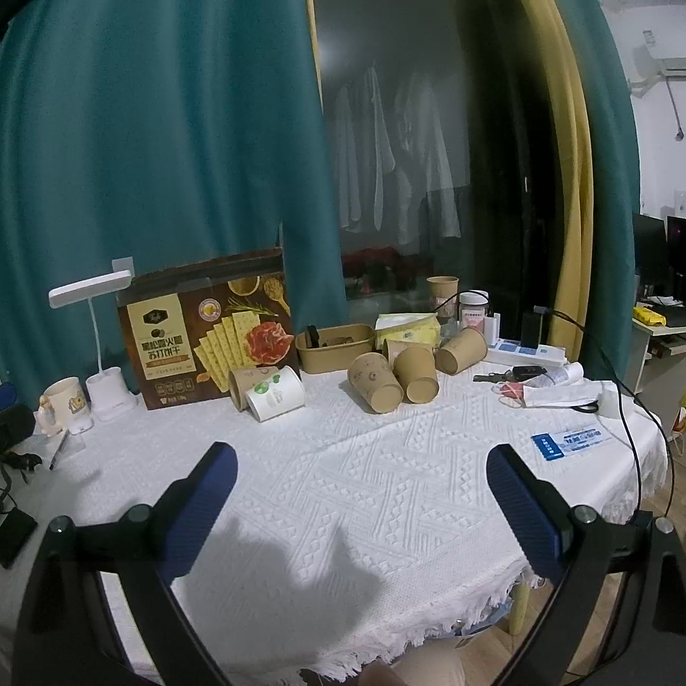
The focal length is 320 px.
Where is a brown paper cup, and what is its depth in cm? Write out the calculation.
Location: (371, 374)
Edges: (356, 358), (397, 405)
Span in the image = √((397 − 356)² + (405 − 358)²) = 62 px
Real span ≈ 10.3 cm
Depth = focal length × real span / span in the image = 320 × 10.3 / 62 = 53.2 cm
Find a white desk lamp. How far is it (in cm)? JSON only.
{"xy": [110, 394], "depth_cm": 52.9}
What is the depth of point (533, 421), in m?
0.420
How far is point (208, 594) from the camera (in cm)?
21.3
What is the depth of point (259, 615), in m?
0.200
